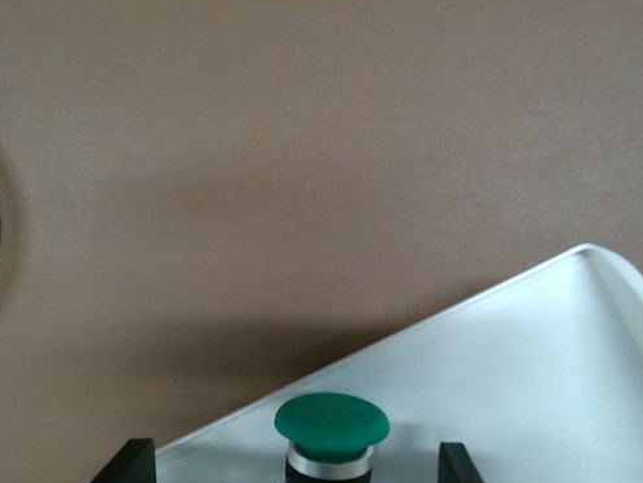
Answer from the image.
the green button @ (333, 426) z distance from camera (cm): 16.7
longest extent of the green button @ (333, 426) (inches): 1.5
